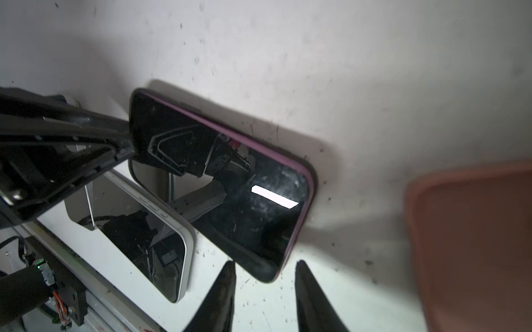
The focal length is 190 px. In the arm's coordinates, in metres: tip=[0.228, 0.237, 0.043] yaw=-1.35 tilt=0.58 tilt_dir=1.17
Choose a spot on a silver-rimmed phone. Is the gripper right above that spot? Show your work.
Silver-rimmed phone: pixel (138, 230)
Spot straight below the gripper: (278, 248)
Error right in the image ~ -0.143 m
Error up in the image ~ -0.021 m (measured in the arm's xy plane; from this camera angle, the point appears above the landing spot)
Image right, in the arm's axes = (cos(yaw), sin(yaw)) = (cos(-1.35), sin(-1.35)) = (0.219, -0.976)
Image up, in the arm's axes = (-sin(yaw), cos(yaw)) = (0.976, 0.219)
Move = error right * image right + error up * image up = -0.143 * (0.219, -0.976) + (-0.021) * (0.976, 0.219) = (-0.052, 0.135) m
Goal = tip + move = (0.228, 0.237) + (-0.052, 0.135) = (0.176, 0.372) m
Distance to move = sqrt((-0.052)**2 + 0.135**2) = 0.145 m
Lined up (within 0.02 m)? 0.145 >= 0.02, so no
